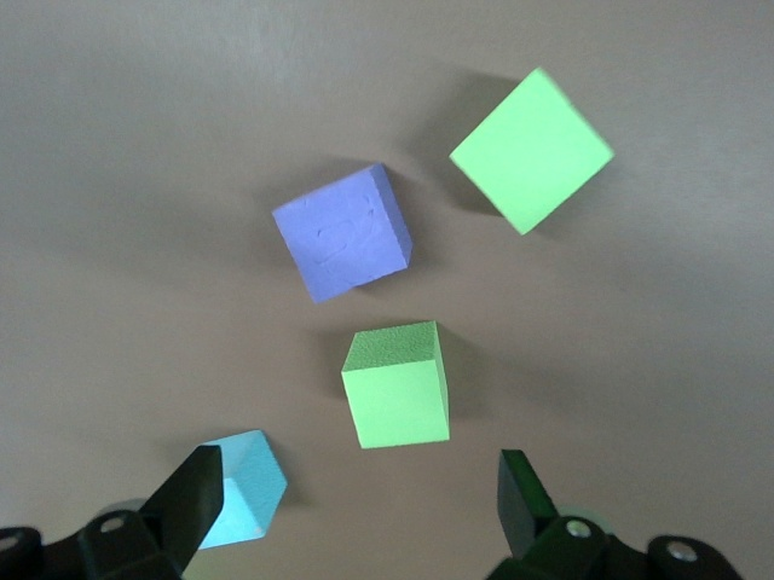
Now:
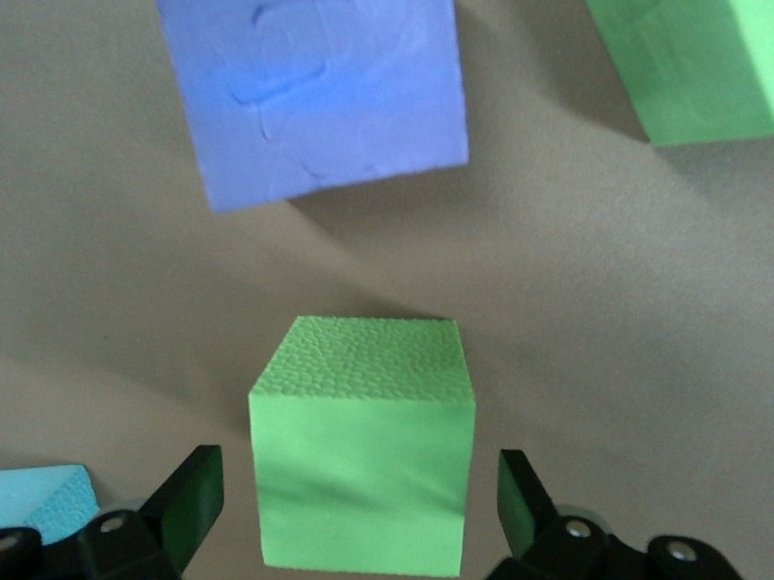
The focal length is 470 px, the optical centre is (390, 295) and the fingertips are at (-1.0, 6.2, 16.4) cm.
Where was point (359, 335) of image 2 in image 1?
[386, 337]
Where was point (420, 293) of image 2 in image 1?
[414, 310]
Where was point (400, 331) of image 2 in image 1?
[406, 331]
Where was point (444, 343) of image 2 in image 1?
[426, 334]
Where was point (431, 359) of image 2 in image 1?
[419, 343]
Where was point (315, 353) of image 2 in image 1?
[366, 350]
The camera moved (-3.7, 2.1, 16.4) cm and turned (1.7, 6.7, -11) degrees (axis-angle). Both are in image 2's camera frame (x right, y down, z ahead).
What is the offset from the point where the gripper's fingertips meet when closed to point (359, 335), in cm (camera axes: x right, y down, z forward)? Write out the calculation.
In image 1: (386, 337)
Lens distortion: small
With the camera's turn undone = (386, 337) rotated by (-1.7, -6.7, 11) degrees = (322, 345)
Disparity in x = 322 - 359 = -37 px
Pixels from centre = 322 - 390 = -68 px
Depth = (focal length * move right - pixels from centre * move ahead) / disparity = (470 * (-3.7) - (-68) * 16.4) / (-37) = (-1739 - (-1115.2)) / (-37) = -623.8 / (-37) = 16.9 cm
Right of the camera = (x - centre x) * depth / focal length = (359 - 390) * 16.9 / 470 = -1.1 cm
Down from the camera = (y - centre y) * depth / focal length = (335 - 295) * 16.9 / 470 = 1.4 cm
Offset = (right, down, depth) - fingertips = (-1.1, 1.4, 16.9) - (-1.0, 6.2, 16.4) = (-0.1, -4.8, 0.5) cm
Would closing now pinch that exact spot? no
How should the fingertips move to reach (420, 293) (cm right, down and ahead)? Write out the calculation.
In image 1: (414, 310)
Lens distortion: small
With the camera's turn undone = (414, 310) rotated by (-1.7, -6.7, 11) degrees = (355, 323)
Disparity in x = 355 - 420 = -65 px
Pixels from centre = 355 - 390 = -35 px
Depth = (focal length * move right - pixels from centre * move ahead) / disparity = (470 * (-3.7) - (-35) * 16.4) / (-65) = (-1739 - (-574)) / (-65) = -1165 / (-65) = 17.9 cm
Right of the camera = (x - centre x) * depth / focal length = (420 - 390) * 17.9 / 470 = 1.1 cm
Down from the camera = (y - centre y) * depth / focal length = (293 - 295) * 17.9 / 470 = -0.1 cm
Offset = (right, down, depth) - fingertips = (1.1, -0.1, 17.9) - (-1.0, 6.2, 16.4) = (2.1, -6.3, 1.5) cm
Would closing now pinch that exact spot? no
